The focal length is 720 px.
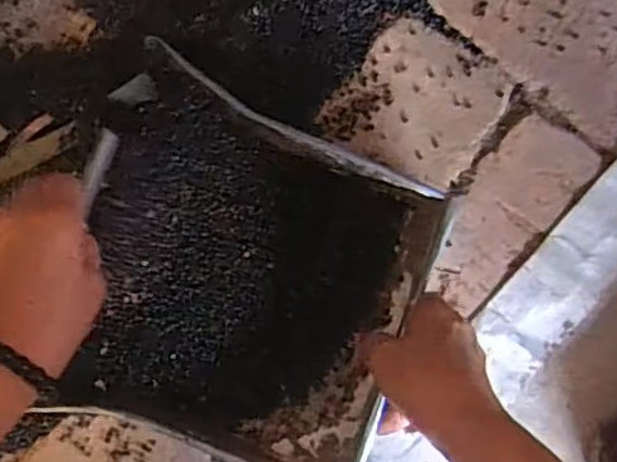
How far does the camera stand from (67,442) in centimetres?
49.3

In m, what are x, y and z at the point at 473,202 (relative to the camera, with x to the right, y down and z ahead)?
(0.117, -0.019, 0.535)

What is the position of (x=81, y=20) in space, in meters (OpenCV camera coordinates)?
(-0.168, -0.154, 0.529)

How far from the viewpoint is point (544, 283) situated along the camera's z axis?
0.526 m

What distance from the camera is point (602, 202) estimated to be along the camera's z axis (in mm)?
536

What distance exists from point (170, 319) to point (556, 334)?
27.3cm

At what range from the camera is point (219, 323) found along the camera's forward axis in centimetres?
49.6

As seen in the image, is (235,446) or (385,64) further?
(385,64)

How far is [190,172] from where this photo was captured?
1.637 feet

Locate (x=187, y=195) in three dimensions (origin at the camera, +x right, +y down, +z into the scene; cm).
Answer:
(-8.4, -2.4, 49.8)

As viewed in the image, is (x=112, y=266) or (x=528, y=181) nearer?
(x=112, y=266)

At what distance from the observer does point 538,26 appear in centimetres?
54.8

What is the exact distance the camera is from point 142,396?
48.0 cm

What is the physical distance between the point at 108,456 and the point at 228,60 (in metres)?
0.295

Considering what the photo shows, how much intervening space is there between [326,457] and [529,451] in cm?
16.6

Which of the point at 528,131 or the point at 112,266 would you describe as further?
the point at 528,131

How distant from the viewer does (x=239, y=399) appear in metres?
0.500

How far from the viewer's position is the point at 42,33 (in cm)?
52.6

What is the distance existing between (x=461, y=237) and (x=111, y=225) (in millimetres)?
248

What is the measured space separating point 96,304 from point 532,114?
338 millimetres

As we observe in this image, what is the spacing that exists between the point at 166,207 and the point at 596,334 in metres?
0.314
